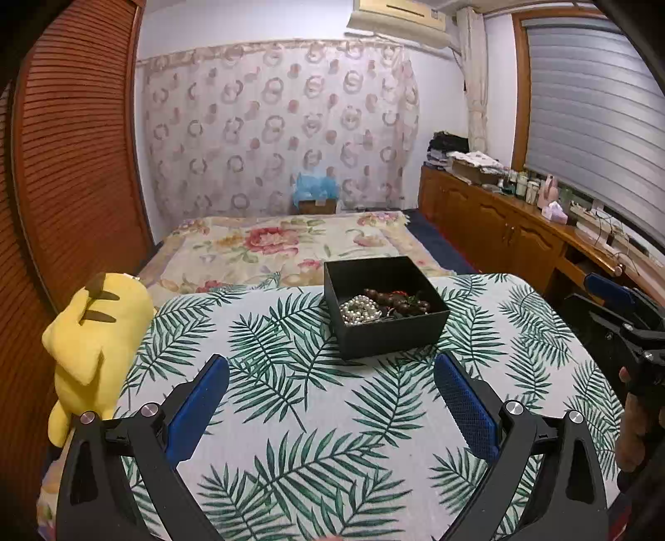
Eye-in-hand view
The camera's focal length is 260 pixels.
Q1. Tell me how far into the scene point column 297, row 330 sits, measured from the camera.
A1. Roughly 321 millimetres

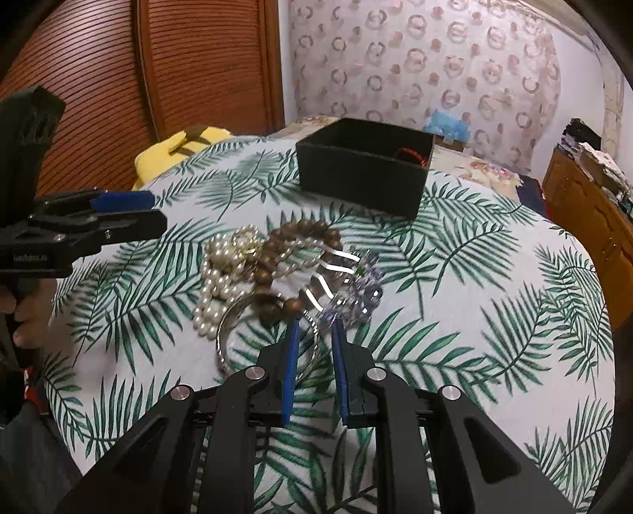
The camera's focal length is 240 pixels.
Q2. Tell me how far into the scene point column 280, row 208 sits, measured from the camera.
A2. Roughly 238 millimetres

